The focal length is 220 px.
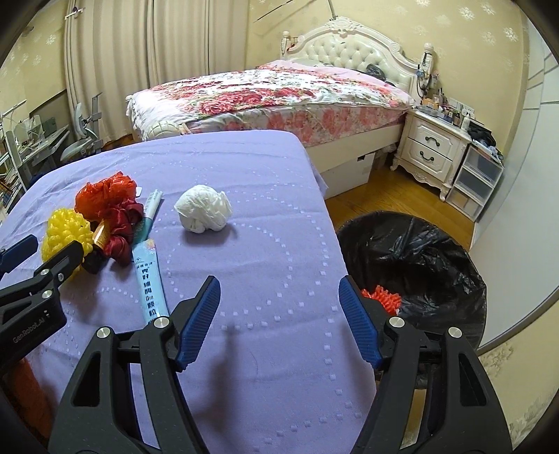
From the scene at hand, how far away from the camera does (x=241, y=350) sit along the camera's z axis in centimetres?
11.7

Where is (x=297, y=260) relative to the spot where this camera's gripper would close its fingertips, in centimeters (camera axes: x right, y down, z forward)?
(1.3, -0.9, 4.0)

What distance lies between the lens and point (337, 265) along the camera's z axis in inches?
6.55

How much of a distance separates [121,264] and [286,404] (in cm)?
17.3

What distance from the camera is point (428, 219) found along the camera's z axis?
1195mm

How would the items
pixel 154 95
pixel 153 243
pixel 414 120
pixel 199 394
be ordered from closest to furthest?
pixel 199 394, pixel 153 243, pixel 154 95, pixel 414 120

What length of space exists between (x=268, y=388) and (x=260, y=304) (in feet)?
0.194

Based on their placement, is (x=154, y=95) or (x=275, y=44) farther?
(x=275, y=44)

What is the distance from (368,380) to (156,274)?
168mm

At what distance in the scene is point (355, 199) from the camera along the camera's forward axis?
1.301 meters

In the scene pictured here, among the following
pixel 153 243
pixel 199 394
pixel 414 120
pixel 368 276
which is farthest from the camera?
pixel 414 120

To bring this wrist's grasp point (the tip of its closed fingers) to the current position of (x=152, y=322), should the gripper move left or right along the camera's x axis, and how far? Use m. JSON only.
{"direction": "left", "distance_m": 0.052}

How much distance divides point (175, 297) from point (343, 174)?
48.10 inches

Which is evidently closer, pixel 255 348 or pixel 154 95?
pixel 255 348

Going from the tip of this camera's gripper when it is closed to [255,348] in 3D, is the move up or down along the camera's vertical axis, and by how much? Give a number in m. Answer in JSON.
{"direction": "down", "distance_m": 0.041}

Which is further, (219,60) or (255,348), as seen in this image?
(219,60)

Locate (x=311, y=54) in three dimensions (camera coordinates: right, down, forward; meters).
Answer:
(0.370, -2.005, 1.920)

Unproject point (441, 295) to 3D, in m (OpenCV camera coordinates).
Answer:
(0.274, 0.119, 0.276)

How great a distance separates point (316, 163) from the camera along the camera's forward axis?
97.1 centimetres

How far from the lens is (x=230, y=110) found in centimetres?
56.9

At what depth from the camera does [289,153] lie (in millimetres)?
305

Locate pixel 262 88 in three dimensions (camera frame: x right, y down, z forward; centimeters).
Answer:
(-7.0, -53.4, 71.9)

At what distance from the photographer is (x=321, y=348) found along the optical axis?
0.119m

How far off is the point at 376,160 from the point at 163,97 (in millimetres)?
1476

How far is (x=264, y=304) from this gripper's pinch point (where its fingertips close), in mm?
25

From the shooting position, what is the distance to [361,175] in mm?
1340

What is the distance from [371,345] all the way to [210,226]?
155mm
